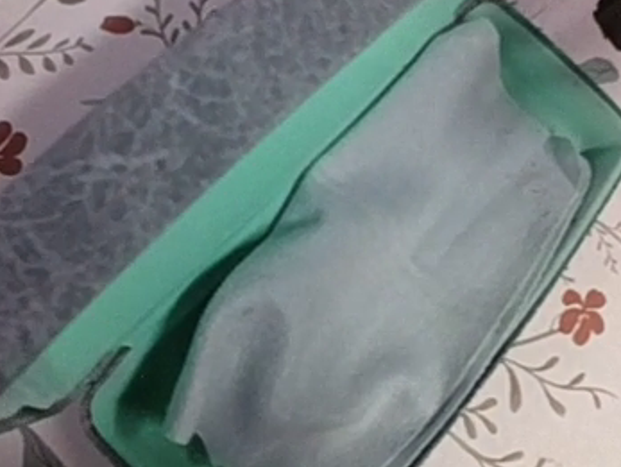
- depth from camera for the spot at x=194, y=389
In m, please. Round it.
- 0.12m
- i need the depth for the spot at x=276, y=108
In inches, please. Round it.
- 3in
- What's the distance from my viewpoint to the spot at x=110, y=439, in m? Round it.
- 0.12m
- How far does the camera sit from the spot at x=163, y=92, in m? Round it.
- 0.07m
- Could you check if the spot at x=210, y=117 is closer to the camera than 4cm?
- no
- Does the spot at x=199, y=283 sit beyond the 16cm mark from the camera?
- no
